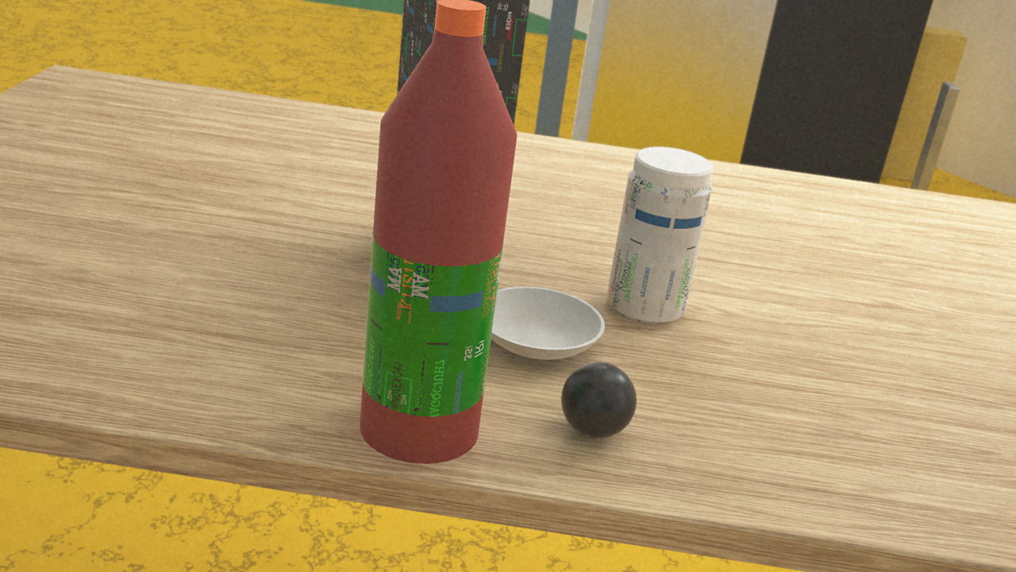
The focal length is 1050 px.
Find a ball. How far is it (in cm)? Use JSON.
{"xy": [598, 400], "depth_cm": 76.1}
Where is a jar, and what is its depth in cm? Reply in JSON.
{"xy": [660, 234], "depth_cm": 92.4}
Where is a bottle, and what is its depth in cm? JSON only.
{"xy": [436, 247], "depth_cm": 66.4}
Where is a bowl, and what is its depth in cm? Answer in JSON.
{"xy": [544, 322], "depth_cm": 93.8}
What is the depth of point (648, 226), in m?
0.924
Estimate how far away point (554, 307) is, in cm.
94.6
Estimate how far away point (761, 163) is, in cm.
381.7
